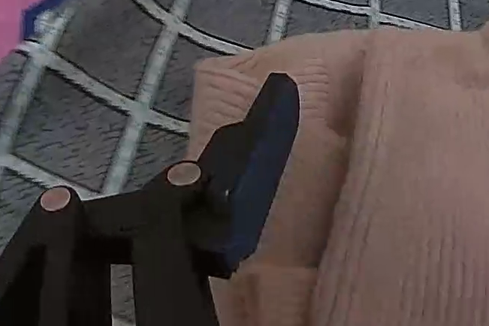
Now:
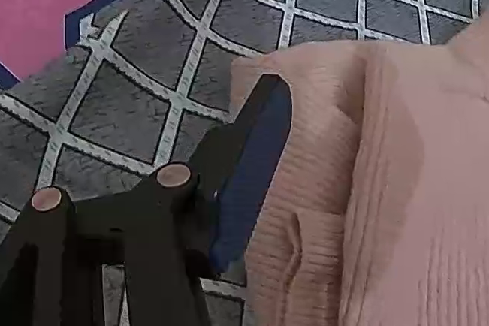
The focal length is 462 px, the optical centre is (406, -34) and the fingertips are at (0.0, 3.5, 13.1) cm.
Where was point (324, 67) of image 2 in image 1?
[319, 64]
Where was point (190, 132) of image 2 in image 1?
[152, 148]
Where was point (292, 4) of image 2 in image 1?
out of view
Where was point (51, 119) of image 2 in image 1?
out of view
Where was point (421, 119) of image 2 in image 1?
[430, 122]
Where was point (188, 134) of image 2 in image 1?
[150, 151]
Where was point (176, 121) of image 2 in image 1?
[135, 137]
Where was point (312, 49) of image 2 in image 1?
[306, 43]
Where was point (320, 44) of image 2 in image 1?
[317, 36]
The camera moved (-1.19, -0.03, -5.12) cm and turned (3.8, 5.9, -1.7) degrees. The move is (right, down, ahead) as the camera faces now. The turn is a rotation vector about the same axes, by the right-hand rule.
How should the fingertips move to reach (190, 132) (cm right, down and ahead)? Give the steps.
Match in image 1: (152, 148)
Lens distortion: too large to triangulate
Depth ≈ 16.7 cm
Right of the camera ≈ -8.9 cm
Down from the camera ≈ 6.8 cm
From the fingertips = (right, down, depth) - fingertips = (-8.9, 6.8, 16.7) - (0.0, 3.5, 13.1) = (-8.9, 3.3, 3.6) cm
Would the fingertips close on that exact spot? no
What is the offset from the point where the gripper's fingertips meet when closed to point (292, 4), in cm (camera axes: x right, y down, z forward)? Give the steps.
Match in image 1: out of view, so can't triangulate
Depth ≈ 25.5 cm
Right of the camera ≈ -6.5 cm
Down from the camera ≈ 2.2 cm
From the fingertips = (right, down, depth) - fingertips = (-6.5, 2.2, 25.5) - (0.0, 3.5, 13.1) = (-6.5, -1.3, 12.4) cm
Would the fingertips close on that exact spot? no
